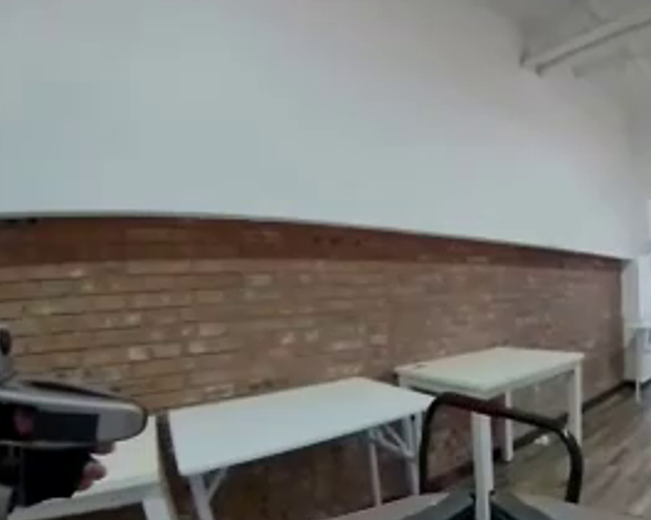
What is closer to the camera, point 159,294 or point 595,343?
point 159,294

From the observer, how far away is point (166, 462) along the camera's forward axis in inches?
51.10

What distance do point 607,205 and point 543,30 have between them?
5.071 feet

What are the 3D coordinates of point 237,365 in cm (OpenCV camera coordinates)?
(-34.8, 39.4, 146.6)

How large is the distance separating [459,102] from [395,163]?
0.621m

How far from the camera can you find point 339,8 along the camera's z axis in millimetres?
1652

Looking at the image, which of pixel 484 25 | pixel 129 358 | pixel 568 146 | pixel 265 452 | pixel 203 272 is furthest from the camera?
pixel 568 146

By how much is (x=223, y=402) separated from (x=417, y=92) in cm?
164.2

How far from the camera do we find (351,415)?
1.108 metres

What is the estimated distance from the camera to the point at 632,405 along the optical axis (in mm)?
2258

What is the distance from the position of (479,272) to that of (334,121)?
45.38 inches

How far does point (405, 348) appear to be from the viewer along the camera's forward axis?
177.0cm

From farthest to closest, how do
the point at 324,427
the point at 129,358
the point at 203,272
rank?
the point at 203,272, the point at 129,358, the point at 324,427

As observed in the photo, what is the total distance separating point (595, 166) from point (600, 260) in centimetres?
85.5

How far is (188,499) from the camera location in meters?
1.296

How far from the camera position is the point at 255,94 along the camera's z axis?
4.812 feet

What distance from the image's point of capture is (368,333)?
5.591ft

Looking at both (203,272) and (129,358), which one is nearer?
(129,358)

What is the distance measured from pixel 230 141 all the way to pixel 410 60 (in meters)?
1.012

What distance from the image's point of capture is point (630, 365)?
8.865ft

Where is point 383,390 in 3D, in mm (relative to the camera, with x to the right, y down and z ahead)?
(201, 496, 1365)

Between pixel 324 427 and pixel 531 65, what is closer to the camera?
pixel 324 427

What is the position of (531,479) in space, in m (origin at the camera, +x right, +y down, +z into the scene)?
(1.054, 1.221, 1.599)
